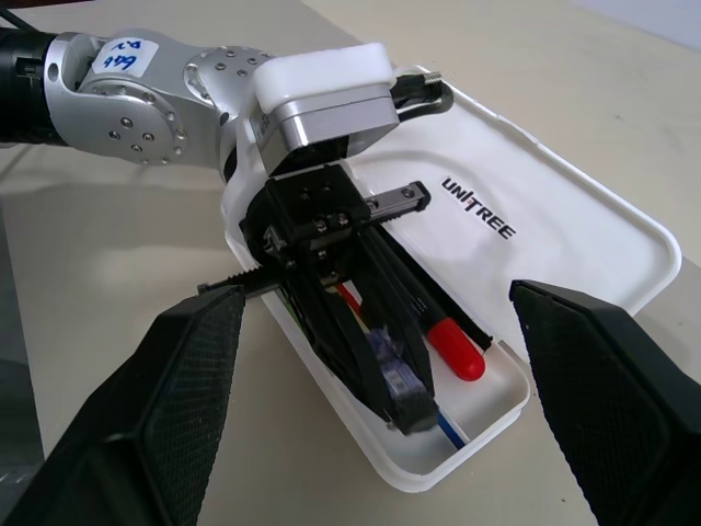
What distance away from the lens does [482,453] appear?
200 millimetres

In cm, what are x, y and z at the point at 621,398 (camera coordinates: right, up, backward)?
(4.1, -2.0, -6.3)

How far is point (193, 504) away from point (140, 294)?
0.686 feet

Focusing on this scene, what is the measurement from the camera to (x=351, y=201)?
167 millimetres

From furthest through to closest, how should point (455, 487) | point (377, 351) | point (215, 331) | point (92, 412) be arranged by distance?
point (455, 487) > point (377, 351) > point (215, 331) > point (92, 412)

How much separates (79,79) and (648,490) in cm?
26.1

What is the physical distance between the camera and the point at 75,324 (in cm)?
23.9

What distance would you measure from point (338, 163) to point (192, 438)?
0.130 meters

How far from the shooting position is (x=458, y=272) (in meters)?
0.252

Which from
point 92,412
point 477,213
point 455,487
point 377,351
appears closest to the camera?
point 92,412

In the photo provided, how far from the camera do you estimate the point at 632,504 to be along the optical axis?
0.203 ft

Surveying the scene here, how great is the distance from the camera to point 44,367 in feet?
0.725

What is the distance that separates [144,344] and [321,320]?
0.088 m

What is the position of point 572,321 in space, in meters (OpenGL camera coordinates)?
(0.041, -0.011, -0.077)

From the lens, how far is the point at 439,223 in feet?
0.853

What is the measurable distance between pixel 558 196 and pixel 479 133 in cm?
6.0

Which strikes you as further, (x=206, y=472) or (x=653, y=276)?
(x=653, y=276)

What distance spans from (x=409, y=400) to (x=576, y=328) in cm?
7.4

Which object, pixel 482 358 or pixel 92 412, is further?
pixel 482 358

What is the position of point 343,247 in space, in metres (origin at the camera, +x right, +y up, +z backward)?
(-0.001, 0.006, -0.174)

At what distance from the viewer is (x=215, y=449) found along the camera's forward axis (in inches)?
3.24

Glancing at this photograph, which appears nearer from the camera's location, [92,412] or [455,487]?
[92,412]

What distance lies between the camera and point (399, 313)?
0.155 metres
